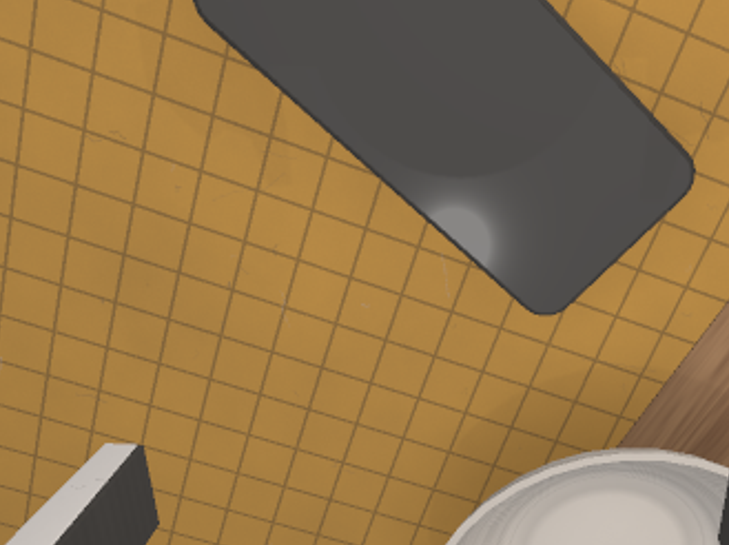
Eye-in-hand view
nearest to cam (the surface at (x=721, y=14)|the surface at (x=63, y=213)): The surface at (x=721, y=14).
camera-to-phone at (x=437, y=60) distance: 0.22 metres.
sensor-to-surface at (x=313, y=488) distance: 0.29 metres.
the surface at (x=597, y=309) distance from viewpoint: 0.25 metres.
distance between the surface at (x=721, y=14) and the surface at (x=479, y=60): 0.08 metres.
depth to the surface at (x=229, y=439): 0.29 metres.
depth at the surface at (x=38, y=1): 0.24 metres.
